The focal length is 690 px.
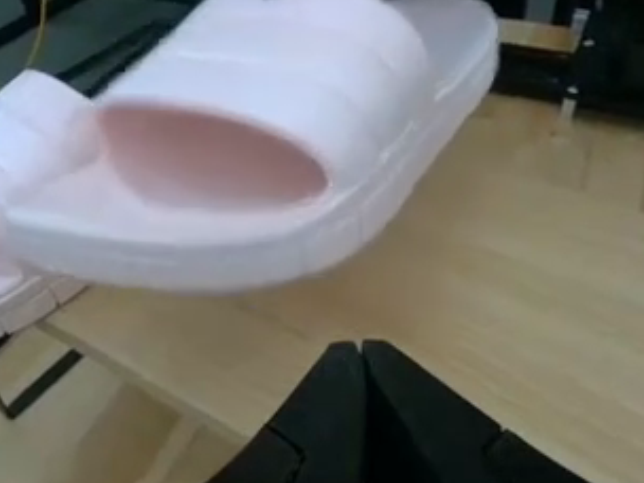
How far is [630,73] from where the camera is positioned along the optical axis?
667mm

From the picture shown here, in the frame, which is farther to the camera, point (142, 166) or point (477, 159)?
point (477, 159)

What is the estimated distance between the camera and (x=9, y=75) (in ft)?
9.03

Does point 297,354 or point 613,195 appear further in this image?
point 613,195

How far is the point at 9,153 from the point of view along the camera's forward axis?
0.924 feet

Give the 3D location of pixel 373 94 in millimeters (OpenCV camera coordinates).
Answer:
(16, -47, 222)

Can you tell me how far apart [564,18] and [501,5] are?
4.12 inches

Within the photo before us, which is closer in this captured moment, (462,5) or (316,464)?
(316,464)

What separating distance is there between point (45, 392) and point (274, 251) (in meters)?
0.30

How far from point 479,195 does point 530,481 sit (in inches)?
11.70

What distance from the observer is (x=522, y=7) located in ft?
3.38

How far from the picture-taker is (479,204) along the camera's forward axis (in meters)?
0.35

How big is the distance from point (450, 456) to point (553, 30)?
33.05 inches

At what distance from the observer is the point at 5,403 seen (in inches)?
16.88

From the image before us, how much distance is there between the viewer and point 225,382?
10.34 inches

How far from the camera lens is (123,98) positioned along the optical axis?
0.23 m

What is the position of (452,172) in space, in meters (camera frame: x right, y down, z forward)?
(0.068, -0.036, 0.366)

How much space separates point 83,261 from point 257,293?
0.291 feet

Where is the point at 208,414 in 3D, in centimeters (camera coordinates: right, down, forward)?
(-4.3, 6.4, 25.2)

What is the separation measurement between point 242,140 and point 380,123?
0.05 metres

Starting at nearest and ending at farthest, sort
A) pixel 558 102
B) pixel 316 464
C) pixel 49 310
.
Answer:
pixel 316 464 → pixel 49 310 → pixel 558 102

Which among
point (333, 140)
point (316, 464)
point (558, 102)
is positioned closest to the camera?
point (316, 464)

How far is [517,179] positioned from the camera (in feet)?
1.19
